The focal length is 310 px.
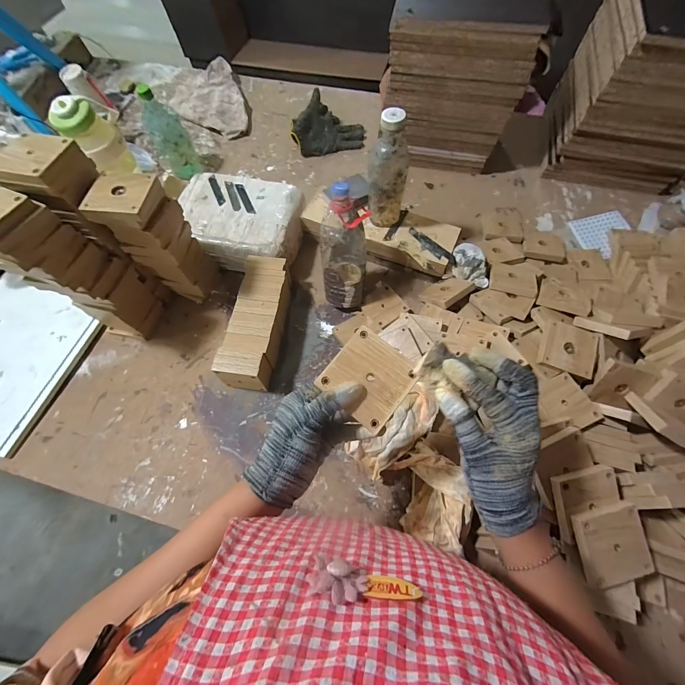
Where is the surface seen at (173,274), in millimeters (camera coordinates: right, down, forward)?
(-323, -130, 594)

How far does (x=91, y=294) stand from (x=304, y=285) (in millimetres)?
386

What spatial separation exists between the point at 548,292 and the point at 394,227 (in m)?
0.332

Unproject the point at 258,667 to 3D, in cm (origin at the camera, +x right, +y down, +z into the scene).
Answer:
(-3.9, 15.1, 14.5)

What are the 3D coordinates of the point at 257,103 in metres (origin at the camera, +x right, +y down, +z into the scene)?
(-0.264, -0.742, 0.968)

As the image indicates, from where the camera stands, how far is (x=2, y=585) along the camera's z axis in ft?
3.712

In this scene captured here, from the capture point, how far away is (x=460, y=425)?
0.285 metres

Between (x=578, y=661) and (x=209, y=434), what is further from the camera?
(x=209, y=434)

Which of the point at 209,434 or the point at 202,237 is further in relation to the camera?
the point at 202,237

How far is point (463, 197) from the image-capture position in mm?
824

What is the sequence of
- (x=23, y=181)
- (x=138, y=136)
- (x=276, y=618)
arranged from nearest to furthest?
(x=276, y=618) → (x=23, y=181) → (x=138, y=136)

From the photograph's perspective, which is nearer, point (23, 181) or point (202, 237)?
point (23, 181)

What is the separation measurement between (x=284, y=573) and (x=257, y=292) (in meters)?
0.495

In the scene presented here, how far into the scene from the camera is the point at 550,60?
1.133 metres

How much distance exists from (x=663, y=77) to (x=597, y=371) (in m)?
0.609

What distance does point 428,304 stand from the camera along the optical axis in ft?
2.097

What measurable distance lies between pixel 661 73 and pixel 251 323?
93.1cm

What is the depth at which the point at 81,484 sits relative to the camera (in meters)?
0.517

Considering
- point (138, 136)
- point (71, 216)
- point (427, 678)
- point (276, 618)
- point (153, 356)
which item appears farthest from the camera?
point (138, 136)

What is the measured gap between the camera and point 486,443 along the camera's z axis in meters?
0.278

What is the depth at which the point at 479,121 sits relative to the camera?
725mm

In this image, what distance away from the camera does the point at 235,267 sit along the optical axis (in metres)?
0.708

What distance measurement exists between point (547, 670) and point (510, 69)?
908mm
